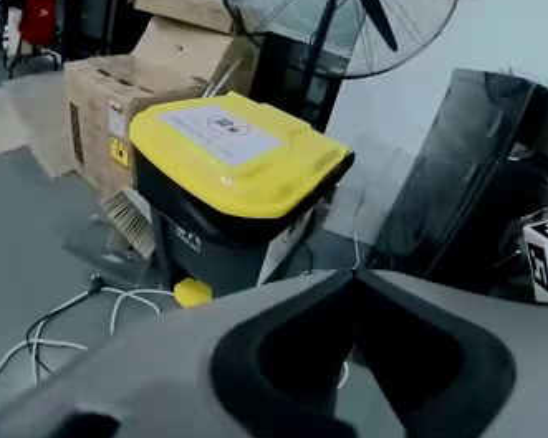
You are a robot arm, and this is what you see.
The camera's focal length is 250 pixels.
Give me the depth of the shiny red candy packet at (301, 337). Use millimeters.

Not in view

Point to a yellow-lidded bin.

(237, 149)

